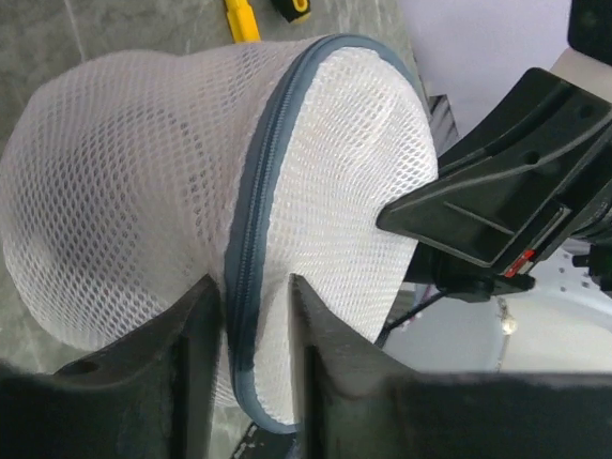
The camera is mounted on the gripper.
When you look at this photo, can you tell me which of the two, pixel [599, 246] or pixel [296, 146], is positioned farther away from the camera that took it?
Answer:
Pixel [599, 246] is further away.
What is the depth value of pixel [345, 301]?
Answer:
Roughly 22.3 cm from the viewpoint.
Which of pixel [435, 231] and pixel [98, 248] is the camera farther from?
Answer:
Probably pixel [435, 231].
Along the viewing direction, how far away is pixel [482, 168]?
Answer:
23.9 cm.
